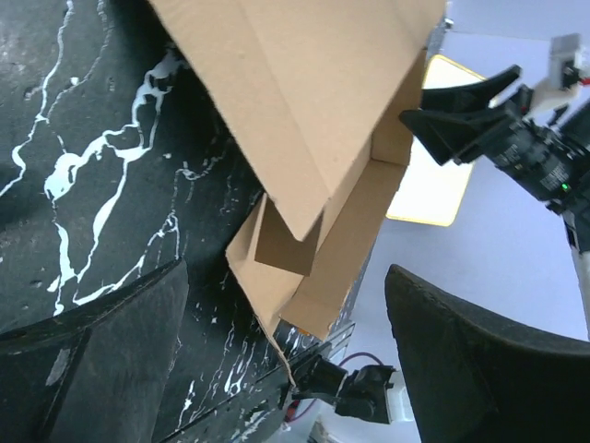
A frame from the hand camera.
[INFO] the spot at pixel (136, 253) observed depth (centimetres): 19.7
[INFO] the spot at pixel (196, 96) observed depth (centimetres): 20.0
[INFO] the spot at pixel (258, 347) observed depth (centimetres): 39.6
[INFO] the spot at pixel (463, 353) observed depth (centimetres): 8.0
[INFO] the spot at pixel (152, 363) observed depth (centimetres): 11.1
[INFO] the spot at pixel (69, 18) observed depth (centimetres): 13.2
